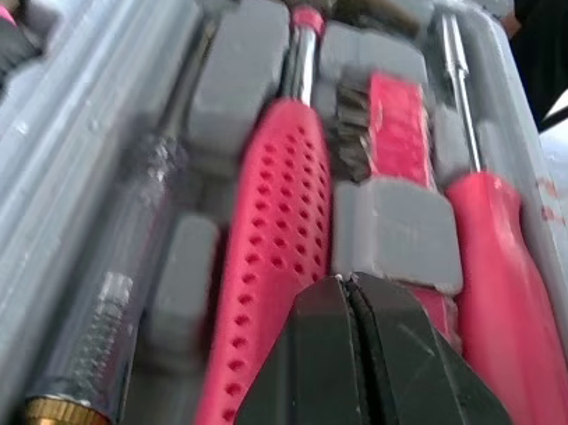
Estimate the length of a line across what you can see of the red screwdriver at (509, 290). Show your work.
True size: about 2.0 cm
Edge pixels: (459, 306), (542, 281)
Size in the image = sqrt((542 - 459)^2 + (306 - 281)^2) = 87 px
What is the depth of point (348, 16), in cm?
17.5
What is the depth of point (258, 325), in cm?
9.7
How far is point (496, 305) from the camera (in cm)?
11.5
